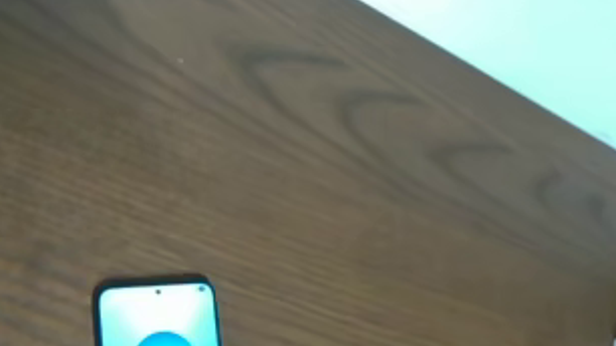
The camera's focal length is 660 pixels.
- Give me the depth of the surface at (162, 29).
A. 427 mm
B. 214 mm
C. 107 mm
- A.
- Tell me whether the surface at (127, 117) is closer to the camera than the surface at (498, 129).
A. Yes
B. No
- A.
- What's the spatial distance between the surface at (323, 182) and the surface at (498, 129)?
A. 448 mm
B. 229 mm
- B.
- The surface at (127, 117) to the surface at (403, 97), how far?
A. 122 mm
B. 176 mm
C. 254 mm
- C.
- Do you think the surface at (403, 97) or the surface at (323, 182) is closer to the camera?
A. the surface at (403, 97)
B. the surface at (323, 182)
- B.
